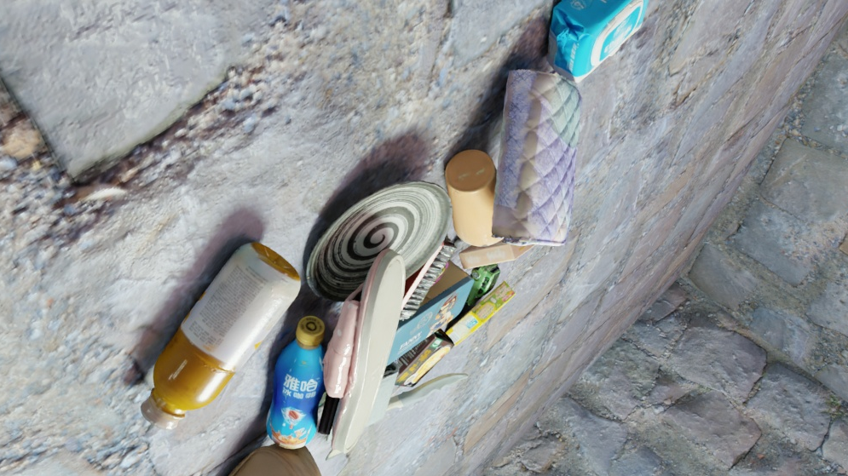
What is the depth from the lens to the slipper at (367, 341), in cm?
88.7
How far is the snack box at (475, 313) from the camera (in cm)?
131.6
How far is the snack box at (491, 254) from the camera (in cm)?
113.1
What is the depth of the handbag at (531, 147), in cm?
91.0
